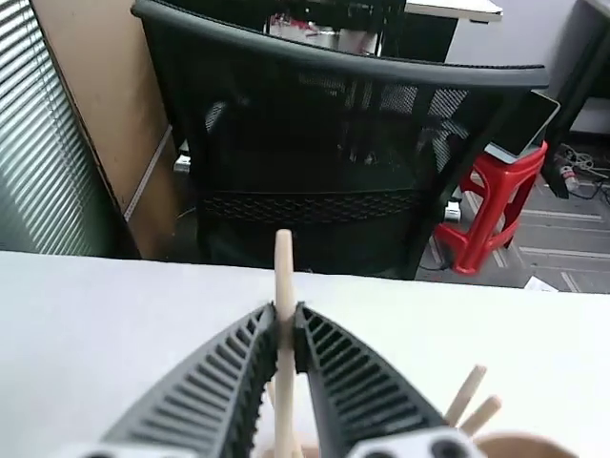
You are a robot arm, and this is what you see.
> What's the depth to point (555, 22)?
Approximately 195.4 cm.
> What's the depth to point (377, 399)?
Approximately 9.0 cm.
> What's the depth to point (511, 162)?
Approximately 124.5 cm.
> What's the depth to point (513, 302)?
Approximately 45.5 cm.
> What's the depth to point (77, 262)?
Approximately 44.4 cm.
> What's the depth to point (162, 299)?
Approximately 42.1 cm.
